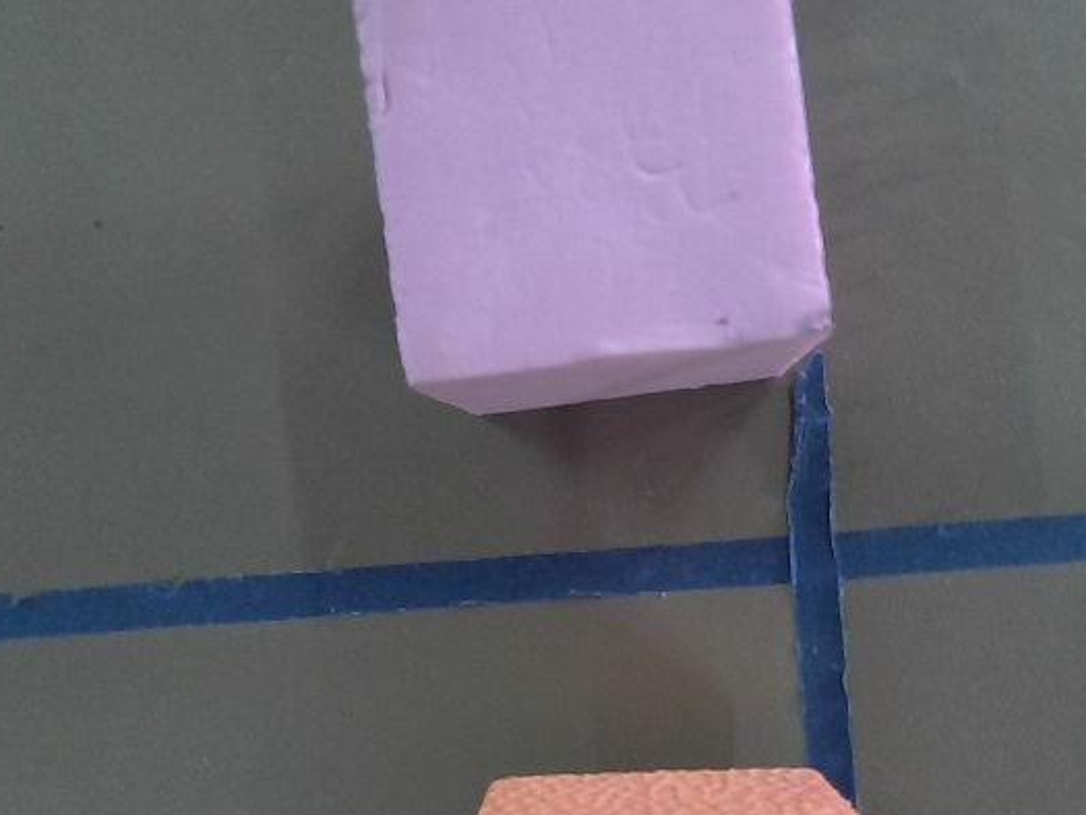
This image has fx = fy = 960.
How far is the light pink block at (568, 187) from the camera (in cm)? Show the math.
True size ≈ 6.2 cm
Endpoints: (383, 212), (810, 156)
Size in pixels = sqrt((810 - 383)^2 + (212 - 156)^2) = 431 px
Depth = focal length * true size / size in pixels = 960 * 6.2 / 431 = 13.8 cm
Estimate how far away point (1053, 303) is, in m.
0.193
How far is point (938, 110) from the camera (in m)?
0.194
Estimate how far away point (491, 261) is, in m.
0.138
